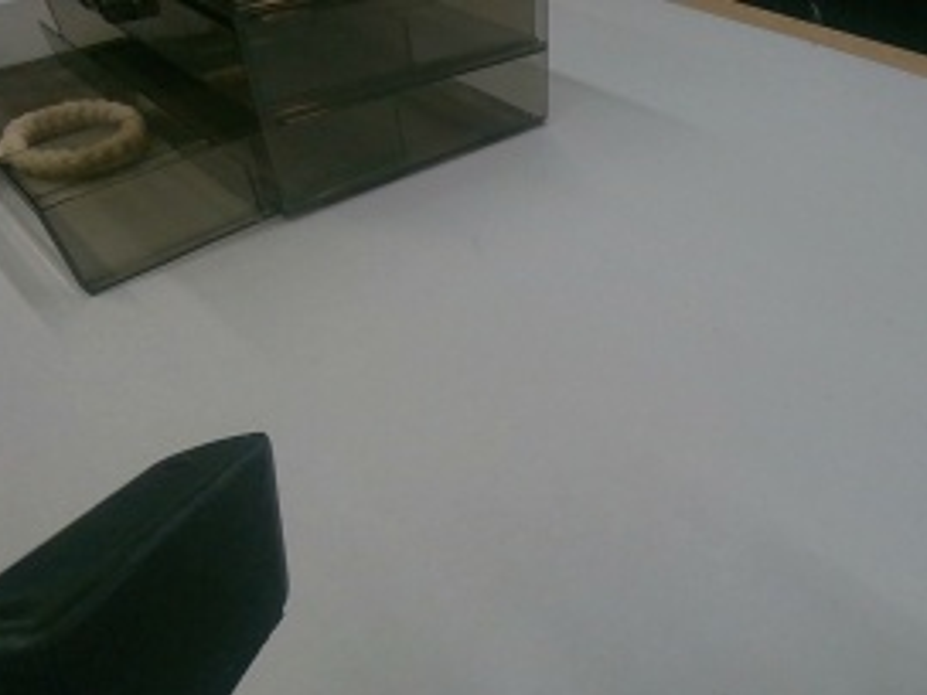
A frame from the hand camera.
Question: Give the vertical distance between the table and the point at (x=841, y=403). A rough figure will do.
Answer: 0 millimetres

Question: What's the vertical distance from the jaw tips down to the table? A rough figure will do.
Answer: 60 millimetres

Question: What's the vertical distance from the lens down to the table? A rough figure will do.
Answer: 142 millimetres

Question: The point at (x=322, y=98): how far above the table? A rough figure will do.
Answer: 39 millimetres

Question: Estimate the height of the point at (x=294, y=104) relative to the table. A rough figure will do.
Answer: 40 millimetres

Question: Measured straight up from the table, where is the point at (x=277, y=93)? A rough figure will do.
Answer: 45 millimetres

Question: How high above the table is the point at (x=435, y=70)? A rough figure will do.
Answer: 37 millimetres

